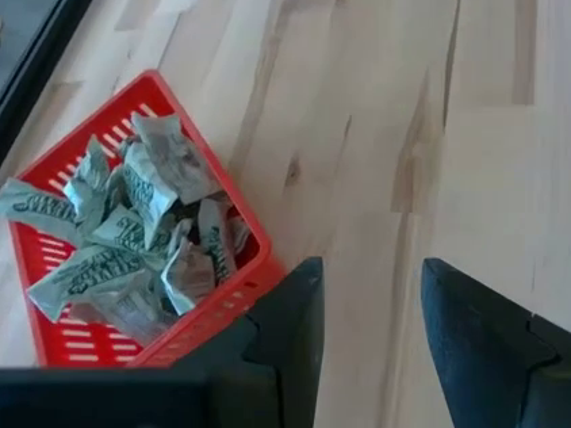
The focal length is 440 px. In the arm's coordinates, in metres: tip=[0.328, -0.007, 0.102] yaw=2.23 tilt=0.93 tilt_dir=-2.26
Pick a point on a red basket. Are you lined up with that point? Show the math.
Red basket: at (76, 344)
Going straight down, the gripper lands at: (422, 356)
Offset right in the picture: about -0.156 m
Offset up in the picture: about 0.008 m
Picture right, in the arm's axes = (cos(yaw), sin(yaw)) = (cos(2.23), sin(2.23)) = (-0.612, 0.790)
Picture up, in the arm's axes = (-sin(yaw), cos(yaw)) = (-0.790, -0.612)
Move = offset right * picture right + offset up * picture up = -0.156 * (-0.612, 0.790) + 0.008 * (-0.790, -0.612) = (0.089, -0.128) m
Target = tip + move = (0.328, -0.007) + (0.089, -0.128) = (0.417, -0.135) m
Distance to move = sqrt(0.089^2 + (-0.128)^2) = 0.156 m
Lined up (within 0.02 m)? 0.156 >= 0.02, so no
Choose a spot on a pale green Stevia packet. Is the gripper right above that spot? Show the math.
Pale green Stevia packet: at (27, 205)
Going straight down, the gripper lands at: (422, 356)
Offset right in the picture: about -0.199 m
Offset up in the picture: about 0.081 m
Picture right, in the arm's axes = (cos(yaw), sin(yaw)) = (cos(2.23), sin(2.23)) = (-0.612, 0.790)
Picture up, in the arm's axes = (-sin(yaw), cos(yaw)) = (-0.790, -0.612)
Move = offset right * picture right + offset up * picture up = -0.199 * (-0.612, 0.790) + 0.081 * (-0.790, -0.612) = (0.058, -0.207) m
Target = tip + move = (0.328, -0.007) + (0.058, -0.207) = (0.386, -0.214) m
Distance to move = sqrt(0.058^2 + (-0.207)^2) = 0.215 m
Lined up (within 0.02 m)? 0.215 >= 0.02, so no
